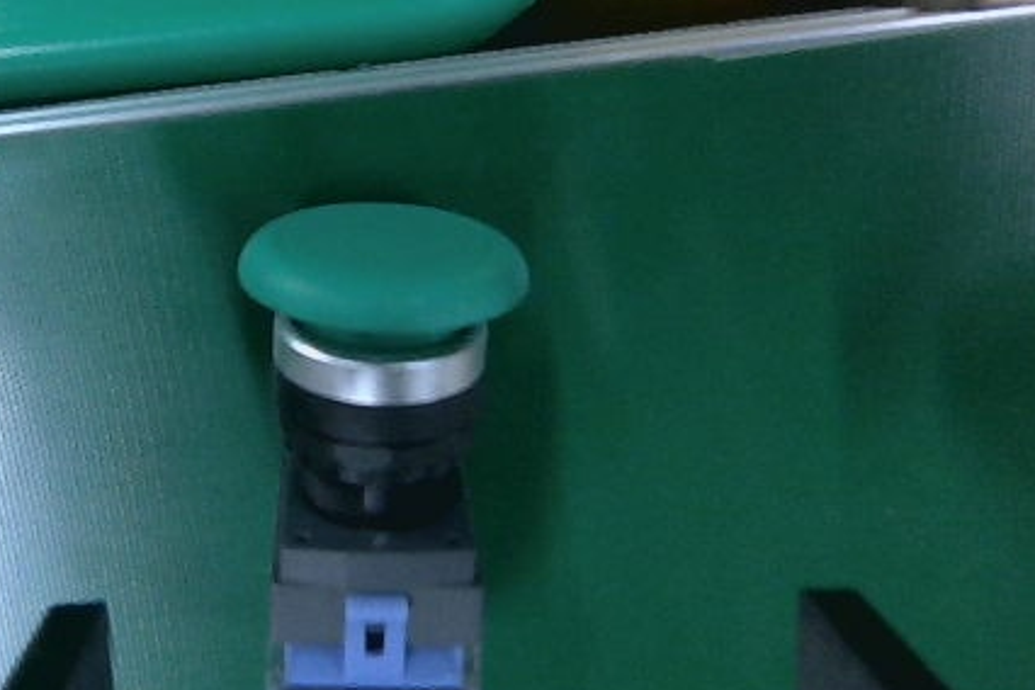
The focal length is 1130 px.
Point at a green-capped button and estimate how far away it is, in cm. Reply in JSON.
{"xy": [375, 273], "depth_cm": 15.8}
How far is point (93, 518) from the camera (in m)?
0.182
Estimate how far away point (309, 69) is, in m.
0.204
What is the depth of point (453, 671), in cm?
16.0
